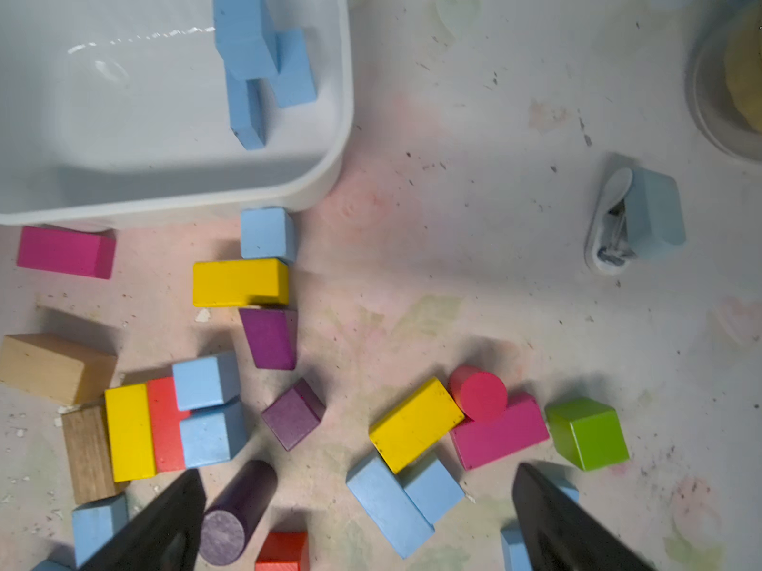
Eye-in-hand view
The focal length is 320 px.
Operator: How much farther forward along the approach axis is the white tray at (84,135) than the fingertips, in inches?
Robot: 8 inches.
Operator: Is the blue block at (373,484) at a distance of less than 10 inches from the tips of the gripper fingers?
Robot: Yep.
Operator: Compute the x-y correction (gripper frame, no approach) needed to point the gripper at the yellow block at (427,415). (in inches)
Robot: Right by 2 inches; down by 3 inches.
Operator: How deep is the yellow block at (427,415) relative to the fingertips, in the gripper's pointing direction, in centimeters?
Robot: 10 centimeters.
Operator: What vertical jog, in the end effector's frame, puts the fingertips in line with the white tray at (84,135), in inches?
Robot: Up by 3 inches.
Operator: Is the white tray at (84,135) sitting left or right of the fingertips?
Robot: Left.
